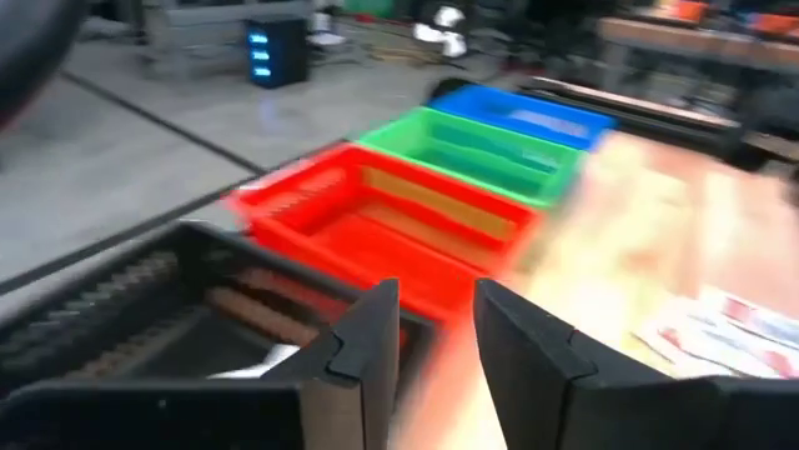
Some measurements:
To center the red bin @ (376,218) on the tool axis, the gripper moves 3.1 centimeters to the left and 4.4 centimeters down.
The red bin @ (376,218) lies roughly 20.8 centimeters from the fingertips.
